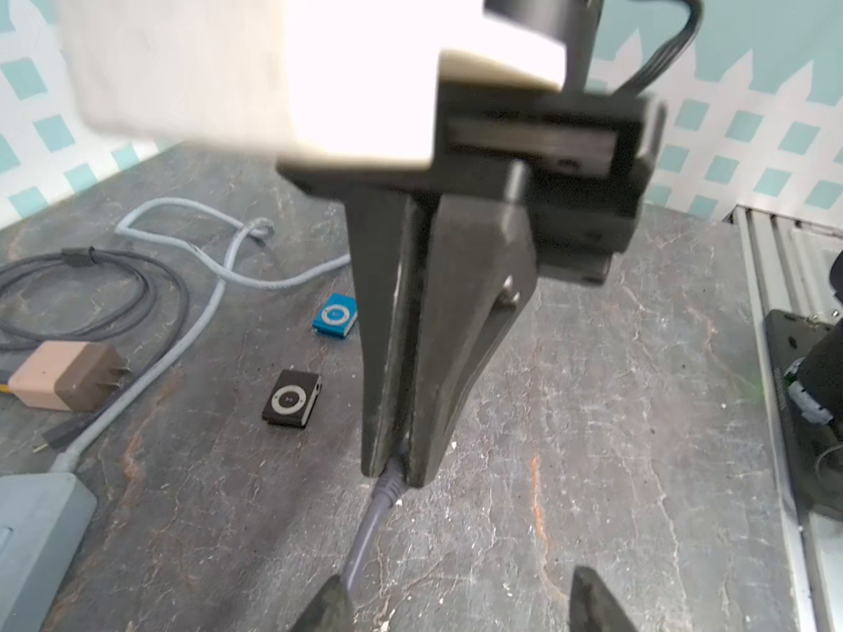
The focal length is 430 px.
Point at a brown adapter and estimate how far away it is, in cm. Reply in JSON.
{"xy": [63, 386], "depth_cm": 27.5}
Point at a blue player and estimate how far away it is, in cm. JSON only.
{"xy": [336, 315], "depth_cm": 35.7}
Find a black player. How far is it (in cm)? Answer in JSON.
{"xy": [290, 398], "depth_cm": 29.9}
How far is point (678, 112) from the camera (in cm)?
52.2
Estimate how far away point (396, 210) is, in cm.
11.0
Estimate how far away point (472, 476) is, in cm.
28.4
